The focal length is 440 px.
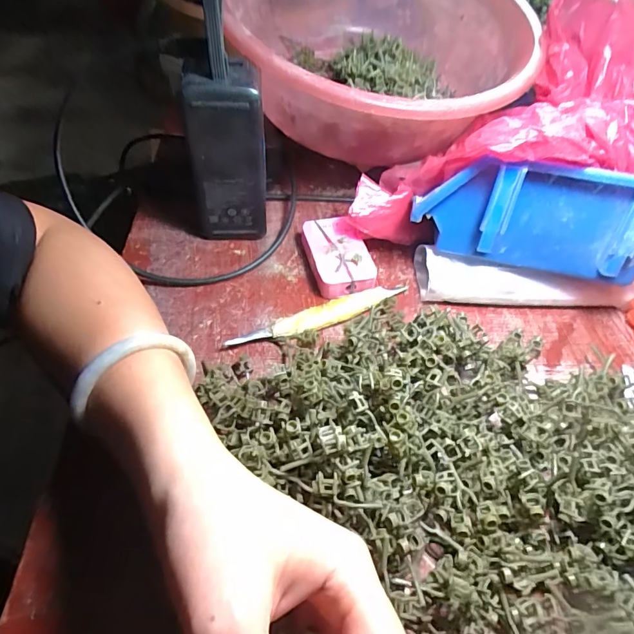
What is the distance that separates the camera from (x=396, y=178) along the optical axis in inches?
13.93

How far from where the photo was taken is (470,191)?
11.99 inches

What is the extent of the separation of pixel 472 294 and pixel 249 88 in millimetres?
219

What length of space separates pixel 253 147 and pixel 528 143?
0.178 metres

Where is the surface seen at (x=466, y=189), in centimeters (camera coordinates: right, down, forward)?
(10.4, -8.9, 30.5)

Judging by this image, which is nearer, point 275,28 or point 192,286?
point 192,286

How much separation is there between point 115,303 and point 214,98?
0.462 ft

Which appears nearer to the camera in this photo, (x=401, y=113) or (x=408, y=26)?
(x=401, y=113)

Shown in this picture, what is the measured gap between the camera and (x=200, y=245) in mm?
371

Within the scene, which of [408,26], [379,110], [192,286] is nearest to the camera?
[379,110]

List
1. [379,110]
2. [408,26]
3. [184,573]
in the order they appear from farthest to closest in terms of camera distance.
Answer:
[408,26], [379,110], [184,573]

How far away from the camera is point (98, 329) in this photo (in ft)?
0.774

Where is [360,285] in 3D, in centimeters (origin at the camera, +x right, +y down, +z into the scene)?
(3.4, -2.5, 34.3)

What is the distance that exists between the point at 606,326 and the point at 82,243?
39.5 centimetres

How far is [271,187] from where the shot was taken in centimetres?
41.6

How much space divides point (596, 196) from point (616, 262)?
0.049 meters

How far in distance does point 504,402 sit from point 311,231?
0.197 metres

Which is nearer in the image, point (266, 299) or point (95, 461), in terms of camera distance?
point (95, 461)

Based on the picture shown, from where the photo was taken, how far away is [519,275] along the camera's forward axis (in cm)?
34.7

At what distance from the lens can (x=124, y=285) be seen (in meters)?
0.263

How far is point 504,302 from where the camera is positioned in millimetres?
349

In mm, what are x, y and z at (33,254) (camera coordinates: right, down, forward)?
(-171, -38, 263)

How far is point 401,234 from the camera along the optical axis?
36.1 centimetres
